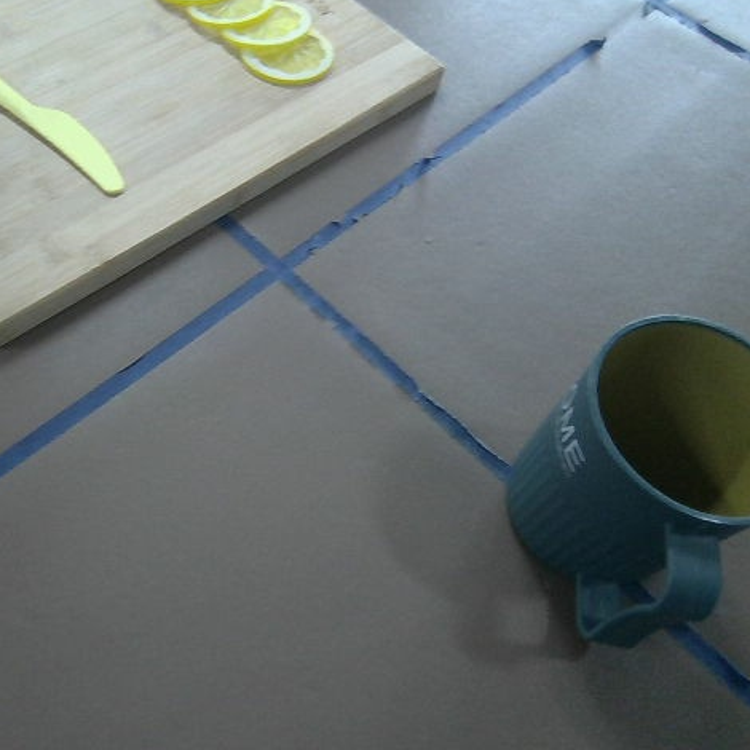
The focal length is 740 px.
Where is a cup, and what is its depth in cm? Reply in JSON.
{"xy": [702, 426], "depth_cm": 28.7}
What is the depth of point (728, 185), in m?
0.453
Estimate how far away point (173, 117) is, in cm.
43.0
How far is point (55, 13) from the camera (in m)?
0.477
